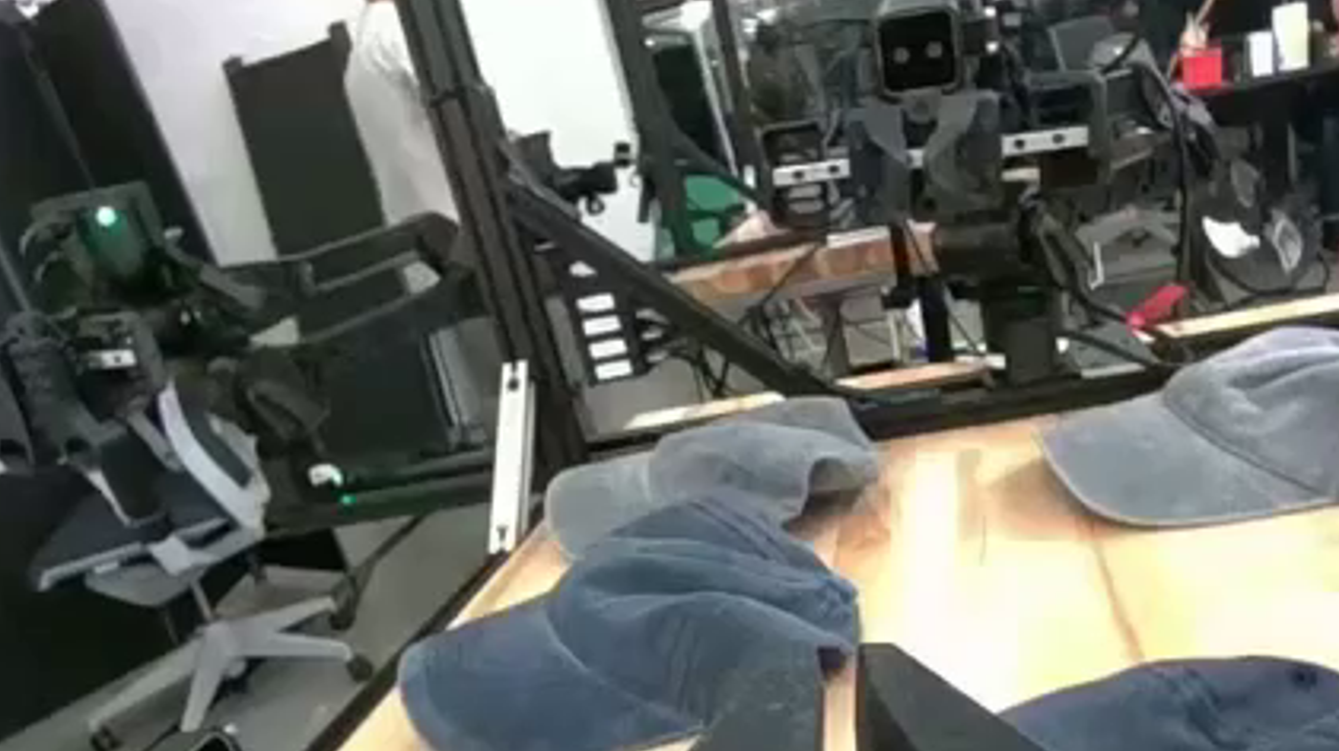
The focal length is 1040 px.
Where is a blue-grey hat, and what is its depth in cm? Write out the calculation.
Pixel: (583, 676)
Edges: (425, 735), (816, 558)
Apparent span = √((816 − 425)² + (735 − 558)²) = 429 px
Real span ≈ 20.6 cm
Depth = focal length × real span / apparent span = 1040 × 20.6 / 429 = 49.9 cm
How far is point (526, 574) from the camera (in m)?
0.67
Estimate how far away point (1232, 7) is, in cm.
411.6
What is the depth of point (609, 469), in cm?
70.7
